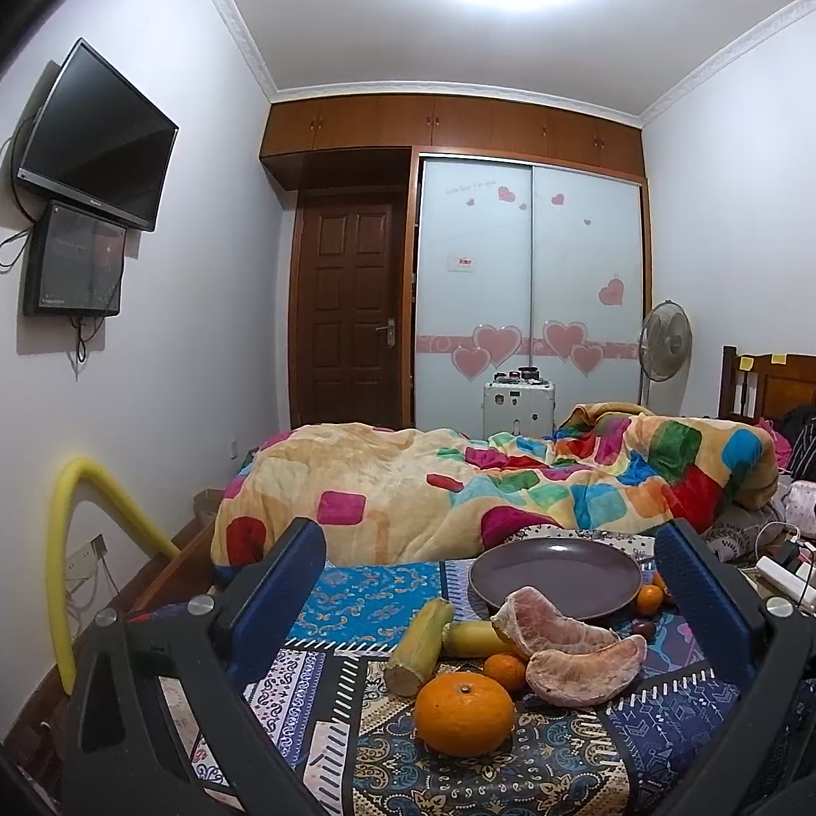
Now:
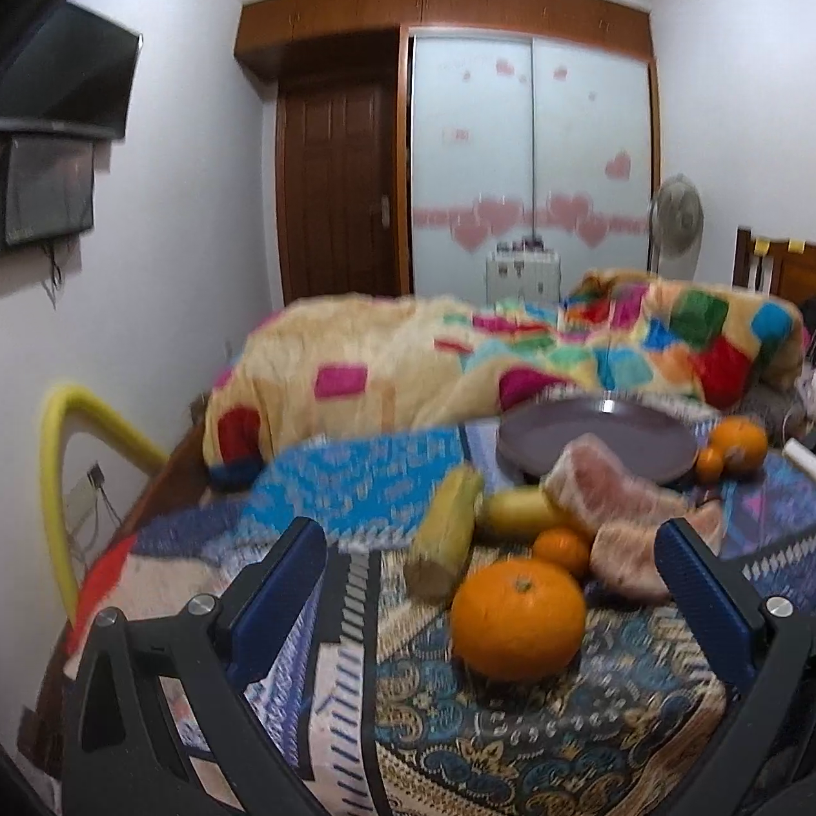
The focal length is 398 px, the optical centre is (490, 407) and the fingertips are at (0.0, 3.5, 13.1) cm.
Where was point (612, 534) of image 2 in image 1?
[543, 658]
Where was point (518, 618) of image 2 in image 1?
[458, 711]
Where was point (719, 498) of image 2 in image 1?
[651, 628]
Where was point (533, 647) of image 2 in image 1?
[465, 731]
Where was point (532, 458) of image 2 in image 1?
[496, 595]
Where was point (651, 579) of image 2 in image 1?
[574, 692]
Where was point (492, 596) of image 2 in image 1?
[442, 694]
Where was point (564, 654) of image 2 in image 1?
[492, 739]
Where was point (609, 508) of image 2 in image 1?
[543, 639]
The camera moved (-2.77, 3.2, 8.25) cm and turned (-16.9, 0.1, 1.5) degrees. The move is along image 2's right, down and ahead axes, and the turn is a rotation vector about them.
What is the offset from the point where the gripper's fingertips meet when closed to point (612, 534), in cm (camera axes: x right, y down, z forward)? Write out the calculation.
Same point in image 1: (543, 658)
Lens distortion: large, but it has little effect on this depth
Without the rotation = (543, 658) rotated by (16.9, -0.1, -1.5) degrees = (540, 515)
Shift in x = 540 - 612 = -72 px
Pixels from centre = 540 - 490 = 50 px
Depth = (focal length * move right - pixels from centre * move ahead) / shift = (398 * (-2.77) - 50 * 8.25) / (-72) = (-1102.46 - 412.5) / (-72) = -1514.96 / (-72) = 21.0 cm
Right of the camera: about 6.9 cm
Down from the camera: about 7.2 cm
From the fingertips = (right, down, depth) - fingertips = (6.9, 7.2, 21.0) - (0.0, 3.5, 13.1) = (6.9, 3.7, 7.9) cm
Between the fingers? no
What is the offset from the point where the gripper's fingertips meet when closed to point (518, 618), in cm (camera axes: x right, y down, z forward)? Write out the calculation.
Same point in image 1: (458, 711)
Lens distortion: too large to triangulate
Estimated depth: about 15.3 cm
Right of the camera: about 1.2 cm
Down from the camera: about 9.0 cm
From the fingertips = (right, down, depth) - fingertips = (1.2, 9.0, 15.3) - (0.0, 3.5, 13.1) = (1.2, 5.5, 2.2) cm
Between the fingers? no
